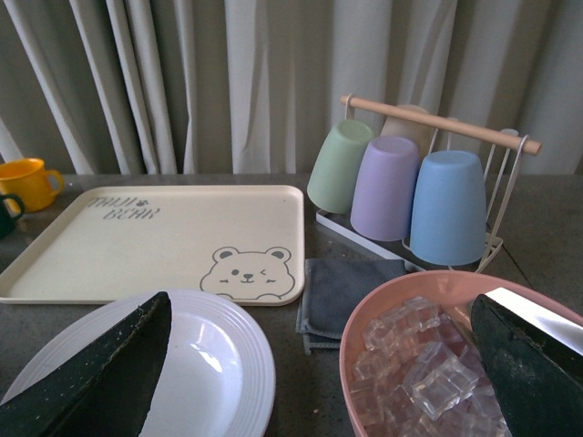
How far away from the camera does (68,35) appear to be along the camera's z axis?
0.586 meters

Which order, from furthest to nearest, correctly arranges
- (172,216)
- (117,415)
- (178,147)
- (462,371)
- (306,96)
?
1. (178,147)
2. (306,96)
3. (172,216)
4. (462,371)
5. (117,415)

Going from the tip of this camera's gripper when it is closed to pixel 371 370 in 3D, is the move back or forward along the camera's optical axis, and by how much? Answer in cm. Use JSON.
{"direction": "forward", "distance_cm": 16.9}

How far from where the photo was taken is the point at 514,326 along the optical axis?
84 mm

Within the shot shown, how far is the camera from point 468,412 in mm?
252

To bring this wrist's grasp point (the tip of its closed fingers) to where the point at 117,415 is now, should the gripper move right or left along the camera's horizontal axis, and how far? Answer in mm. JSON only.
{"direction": "left", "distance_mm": 44}

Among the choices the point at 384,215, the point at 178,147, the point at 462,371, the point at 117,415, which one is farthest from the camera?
the point at 178,147

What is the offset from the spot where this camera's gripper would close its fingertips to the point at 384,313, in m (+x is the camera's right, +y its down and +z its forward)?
(0.070, 0.054, 0.205)

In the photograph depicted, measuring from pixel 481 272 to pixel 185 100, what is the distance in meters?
0.536

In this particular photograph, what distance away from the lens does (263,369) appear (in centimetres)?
30.7

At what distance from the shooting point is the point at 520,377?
0.266 feet

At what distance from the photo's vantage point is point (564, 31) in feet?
1.862

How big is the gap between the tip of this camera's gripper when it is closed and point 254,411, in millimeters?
220

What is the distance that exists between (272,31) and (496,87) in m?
0.367

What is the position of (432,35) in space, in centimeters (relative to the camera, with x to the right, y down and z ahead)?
(20.6, -27.6, 52.8)

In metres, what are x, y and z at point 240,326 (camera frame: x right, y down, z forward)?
(-0.049, 0.099, 0.347)

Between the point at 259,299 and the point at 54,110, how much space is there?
519mm

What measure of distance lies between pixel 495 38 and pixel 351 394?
0.560 m

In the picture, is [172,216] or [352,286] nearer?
[352,286]

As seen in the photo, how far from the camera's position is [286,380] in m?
0.333

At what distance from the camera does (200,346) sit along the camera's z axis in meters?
0.352

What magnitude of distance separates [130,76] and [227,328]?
0.461 metres

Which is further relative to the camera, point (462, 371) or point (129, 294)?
point (129, 294)

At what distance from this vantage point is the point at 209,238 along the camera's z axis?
524 mm

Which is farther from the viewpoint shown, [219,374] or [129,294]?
[129,294]

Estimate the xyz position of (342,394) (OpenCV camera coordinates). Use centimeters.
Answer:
(4.5, 15.3, 32.0)

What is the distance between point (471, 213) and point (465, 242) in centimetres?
3.1
